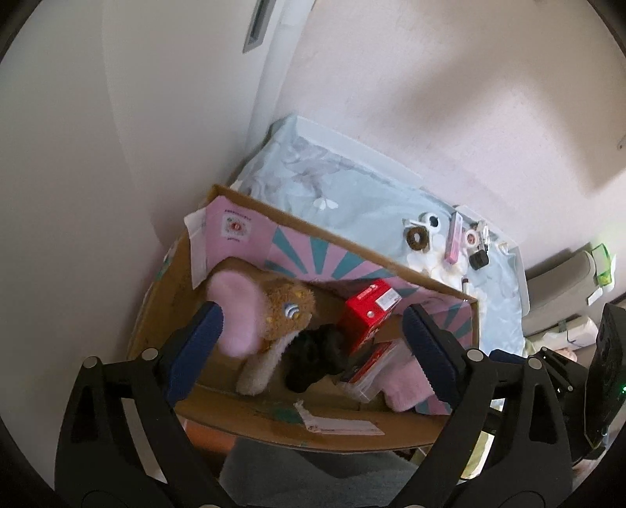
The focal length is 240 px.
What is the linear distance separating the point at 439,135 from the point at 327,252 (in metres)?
0.31

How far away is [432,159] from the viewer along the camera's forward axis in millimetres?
386

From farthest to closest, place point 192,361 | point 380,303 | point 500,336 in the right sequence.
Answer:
point 500,336 > point 380,303 > point 192,361

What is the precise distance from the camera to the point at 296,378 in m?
0.25

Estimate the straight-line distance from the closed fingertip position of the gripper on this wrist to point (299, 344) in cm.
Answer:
13.8

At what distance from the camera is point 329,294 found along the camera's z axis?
31.5 centimetres

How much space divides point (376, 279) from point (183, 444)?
0.24 meters

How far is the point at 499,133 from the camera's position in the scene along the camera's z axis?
0.922 ft

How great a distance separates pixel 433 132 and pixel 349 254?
0.969 ft

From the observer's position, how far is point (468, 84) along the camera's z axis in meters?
0.24

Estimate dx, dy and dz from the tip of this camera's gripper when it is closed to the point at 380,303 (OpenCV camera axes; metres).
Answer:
(0.069, 0.011, 0.102)

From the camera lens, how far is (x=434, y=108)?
0.986 feet

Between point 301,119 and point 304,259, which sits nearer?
point 304,259

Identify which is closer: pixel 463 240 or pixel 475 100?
pixel 475 100

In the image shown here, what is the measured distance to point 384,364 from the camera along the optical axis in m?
0.26

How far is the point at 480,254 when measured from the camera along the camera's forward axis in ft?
1.44

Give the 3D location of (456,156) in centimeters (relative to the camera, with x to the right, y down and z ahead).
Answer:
(26.7, -18.8, 36.0)

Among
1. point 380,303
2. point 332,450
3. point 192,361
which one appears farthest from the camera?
point 380,303

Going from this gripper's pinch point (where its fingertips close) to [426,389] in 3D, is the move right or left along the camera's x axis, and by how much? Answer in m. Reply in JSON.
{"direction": "right", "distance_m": 0.140}

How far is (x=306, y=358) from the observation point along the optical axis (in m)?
0.24

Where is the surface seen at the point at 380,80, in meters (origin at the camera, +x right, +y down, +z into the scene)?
(0.107, -0.280, 0.292)

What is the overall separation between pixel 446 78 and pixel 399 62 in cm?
7.7

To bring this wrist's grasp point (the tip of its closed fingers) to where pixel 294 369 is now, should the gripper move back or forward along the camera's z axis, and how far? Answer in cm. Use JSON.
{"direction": "forward", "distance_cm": 12.2}

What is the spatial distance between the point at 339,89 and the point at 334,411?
0.47m

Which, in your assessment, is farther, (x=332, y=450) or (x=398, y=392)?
(x=398, y=392)

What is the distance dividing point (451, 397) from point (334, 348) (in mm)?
183

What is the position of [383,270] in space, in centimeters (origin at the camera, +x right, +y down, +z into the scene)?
(7.4, 1.3, 24.3)
